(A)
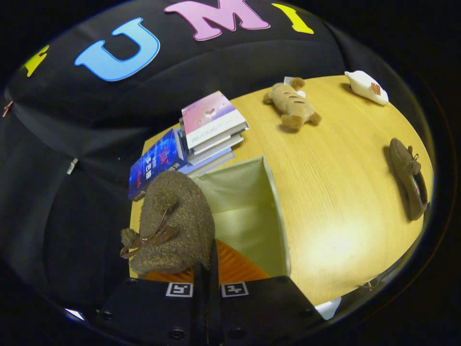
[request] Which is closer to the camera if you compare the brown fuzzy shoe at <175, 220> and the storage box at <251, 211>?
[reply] The brown fuzzy shoe
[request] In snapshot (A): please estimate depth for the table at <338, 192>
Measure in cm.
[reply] 27.9 cm
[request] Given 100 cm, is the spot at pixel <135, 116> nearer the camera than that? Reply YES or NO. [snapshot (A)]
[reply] YES
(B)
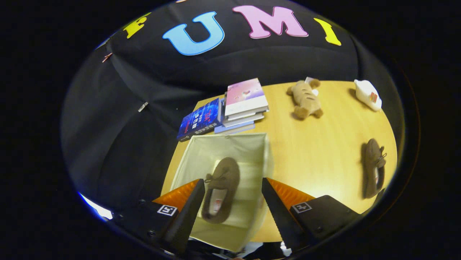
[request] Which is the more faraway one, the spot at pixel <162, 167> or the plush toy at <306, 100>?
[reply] The spot at pixel <162, 167>
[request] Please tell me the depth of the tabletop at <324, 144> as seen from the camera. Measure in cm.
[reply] 30.3 cm
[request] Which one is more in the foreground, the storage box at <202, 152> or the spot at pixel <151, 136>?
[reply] The storage box at <202, 152>
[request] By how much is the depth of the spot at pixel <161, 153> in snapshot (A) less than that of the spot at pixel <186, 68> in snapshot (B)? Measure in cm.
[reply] 10.1 cm
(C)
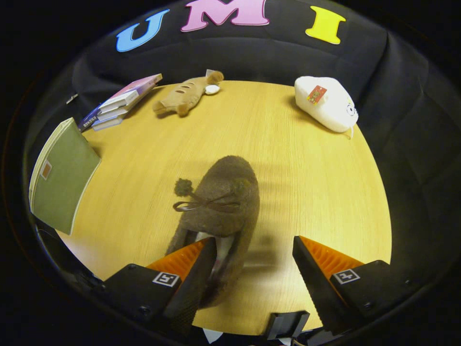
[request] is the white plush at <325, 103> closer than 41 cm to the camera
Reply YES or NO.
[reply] YES
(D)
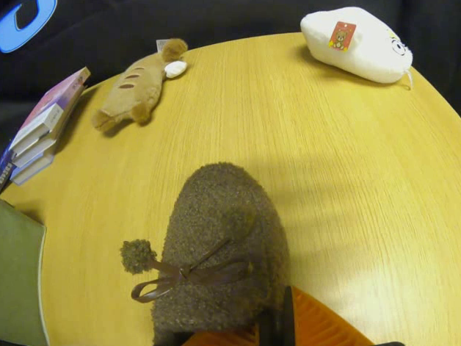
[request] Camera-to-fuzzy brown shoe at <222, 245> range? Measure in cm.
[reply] 12.7 cm
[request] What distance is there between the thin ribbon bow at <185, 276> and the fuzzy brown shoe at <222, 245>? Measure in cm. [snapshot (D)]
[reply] 2.8 cm
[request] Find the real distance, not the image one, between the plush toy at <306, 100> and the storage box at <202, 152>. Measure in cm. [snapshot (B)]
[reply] 41.9 cm
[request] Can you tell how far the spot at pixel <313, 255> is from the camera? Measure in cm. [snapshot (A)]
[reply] 23.0 cm
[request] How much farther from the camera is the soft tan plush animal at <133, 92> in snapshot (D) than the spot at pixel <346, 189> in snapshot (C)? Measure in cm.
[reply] 14.4 cm
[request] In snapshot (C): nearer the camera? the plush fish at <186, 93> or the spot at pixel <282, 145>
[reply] The spot at pixel <282, 145>
